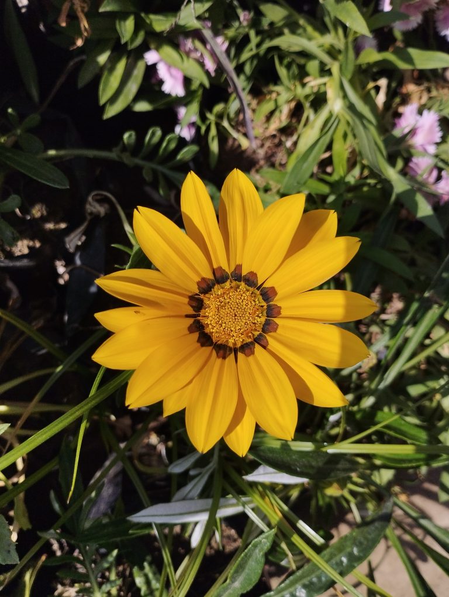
(1) Need depth of point (x=441, y=2) from the camera. Give it in centimeters. Roughly is fine. Return JSON.
Solution: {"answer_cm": 21}
(2) how far away is the yellow petal @ (x=237, y=213) from the camera in this shot
Give it in centimeters. Roughly is fine. Return JSON.
Solution: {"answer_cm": 16}
(3) Which lies at the greater depth: the purple flower @ (x=420, y=128) or the green leaf @ (x=306, y=463)? Return JSON.
Solution: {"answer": "purple flower"}
(4) Tell me how far into the scene the yellow pollen disc sits, measured from the camera. Give it in centimeters. Roughly is fine. Return JSON.
Solution: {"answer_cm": 18}
(5) what is distance of point (x=179, y=269) to the camera
Give it in centimeters. Roughly is fine. Return JSON.
Solution: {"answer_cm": 16}
